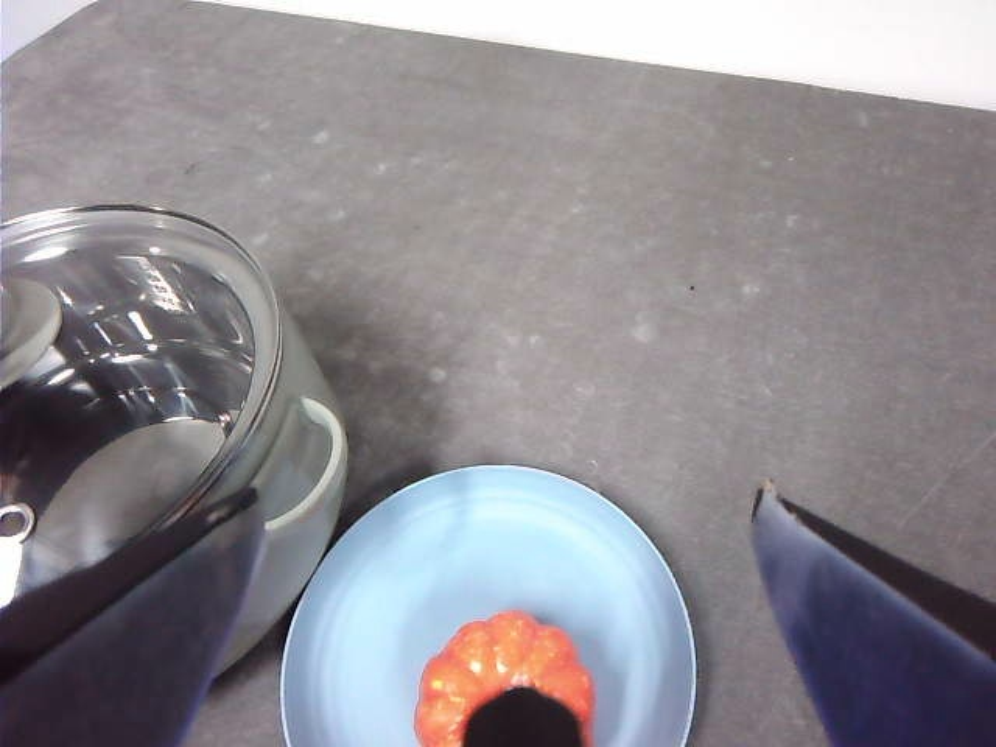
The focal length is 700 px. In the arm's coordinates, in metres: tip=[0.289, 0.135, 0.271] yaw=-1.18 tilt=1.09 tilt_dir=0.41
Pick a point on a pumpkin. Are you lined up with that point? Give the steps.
Pumpkin: at (506, 677)
Going straight down, the gripper lands: below the picture
Offset right in the picture ≈ -0.006 m
Offset up in the picture ≈ 0.032 m
Picture right, in the arm's axes = (cos(yaw), sin(yaw)) = (cos(-1.18), sin(-1.18)) = (0.381, -0.925)
Picture up, in the arm's axes = (-sin(yaw), cos(yaw)) = (0.925, 0.381)
Move = offset right × picture right + offset up × picture up = -0.006 × (0.381, -0.925) + 0.032 × (0.925, 0.381) = (0.027, 0.018) m
New position = tip + move = (0.289, 0.135) + (0.027, 0.018) = (0.316, 0.153) m
Distance to move = √(0.027² + 0.018²) = 0.032 m
Lined up (within 0.02 m)? 0.032 ≥ 0.02, so no
